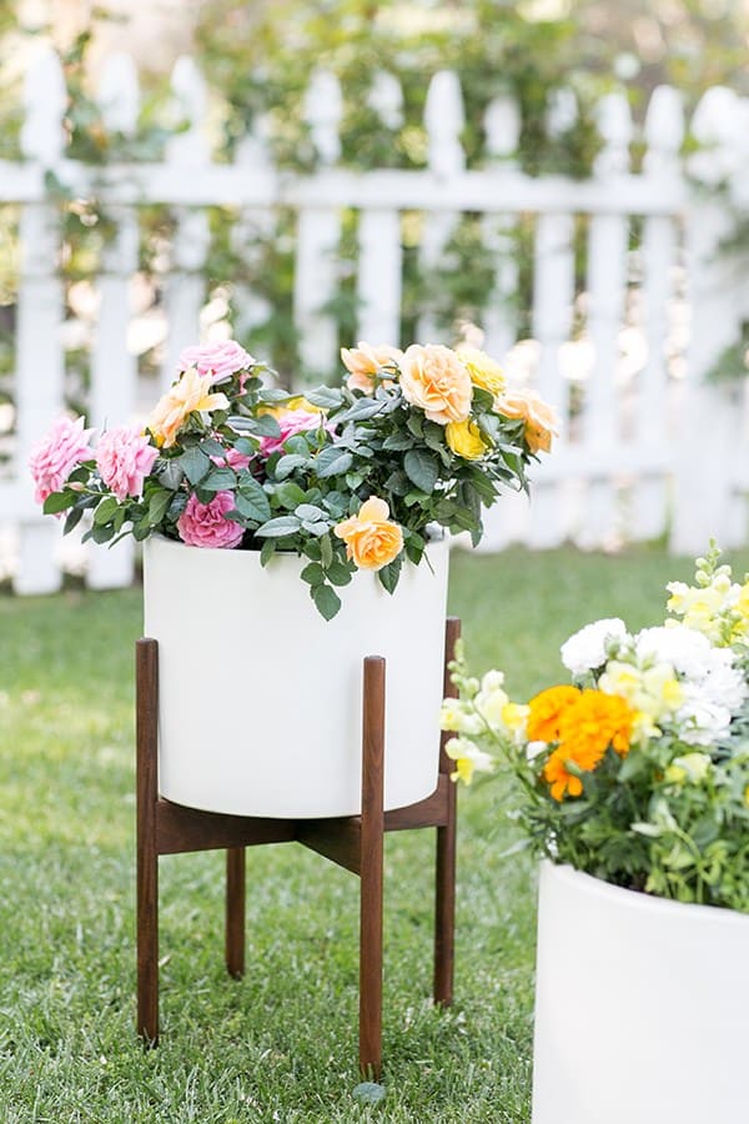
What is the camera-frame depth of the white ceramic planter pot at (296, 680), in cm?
259.5
